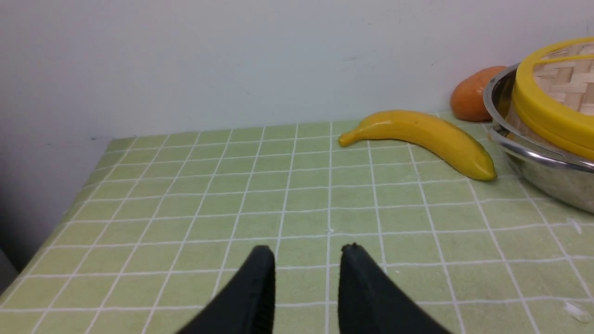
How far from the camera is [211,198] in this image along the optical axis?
1.387 feet

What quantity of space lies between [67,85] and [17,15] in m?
0.09

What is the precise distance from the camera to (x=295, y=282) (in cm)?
31.6

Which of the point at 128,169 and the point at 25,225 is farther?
the point at 25,225

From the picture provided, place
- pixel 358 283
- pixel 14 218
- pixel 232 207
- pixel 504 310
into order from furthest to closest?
pixel 14 218, pixel 232 207, pixel 504 310, pixel 358 283

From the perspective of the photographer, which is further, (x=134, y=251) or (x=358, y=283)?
(x=134, y=251)

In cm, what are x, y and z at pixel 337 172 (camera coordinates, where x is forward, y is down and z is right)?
(43.9, 0.0, 4.1)

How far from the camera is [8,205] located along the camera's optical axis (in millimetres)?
645

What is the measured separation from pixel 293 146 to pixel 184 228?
0.17 m

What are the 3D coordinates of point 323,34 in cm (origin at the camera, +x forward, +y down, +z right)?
(48.4, -15.9, 2.9)

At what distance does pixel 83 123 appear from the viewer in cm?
56.0

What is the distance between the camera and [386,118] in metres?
0.48

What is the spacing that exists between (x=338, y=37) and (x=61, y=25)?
1.053ft

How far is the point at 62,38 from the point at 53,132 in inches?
5.43

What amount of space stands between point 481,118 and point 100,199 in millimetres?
436

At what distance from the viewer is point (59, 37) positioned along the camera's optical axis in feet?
1.62

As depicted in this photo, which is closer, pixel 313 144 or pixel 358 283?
pixel 358 283

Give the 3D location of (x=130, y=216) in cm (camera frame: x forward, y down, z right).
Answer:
(41.7, 4.4, -16.7)

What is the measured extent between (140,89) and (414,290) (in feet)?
1.34

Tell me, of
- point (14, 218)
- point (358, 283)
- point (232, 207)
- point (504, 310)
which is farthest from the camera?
point (14, 218)

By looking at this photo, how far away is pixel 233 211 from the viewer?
0.40m

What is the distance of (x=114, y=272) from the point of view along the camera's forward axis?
35.1 centimetres

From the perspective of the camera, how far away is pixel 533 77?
376mm
